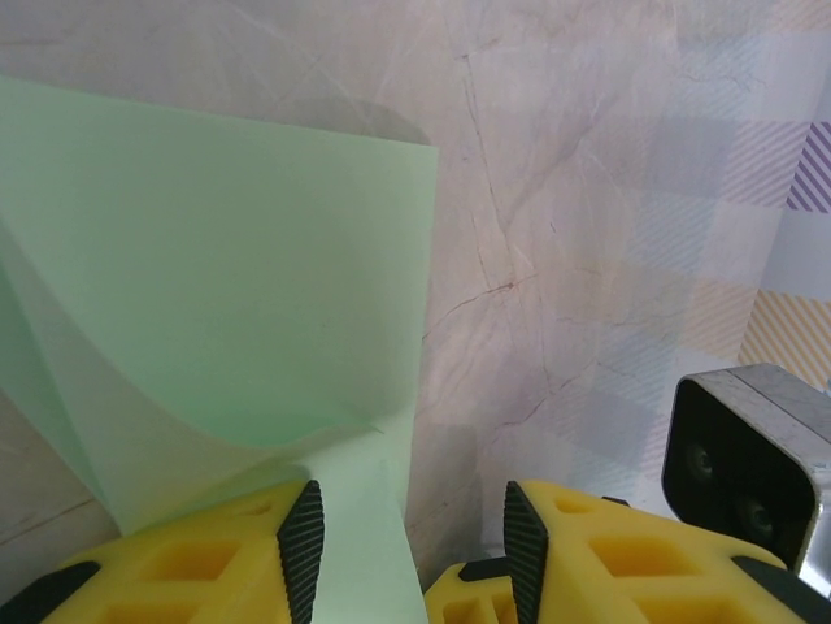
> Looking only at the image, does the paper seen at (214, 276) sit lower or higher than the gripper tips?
higher
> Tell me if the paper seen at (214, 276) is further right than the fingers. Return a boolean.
false
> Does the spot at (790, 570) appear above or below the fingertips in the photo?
below
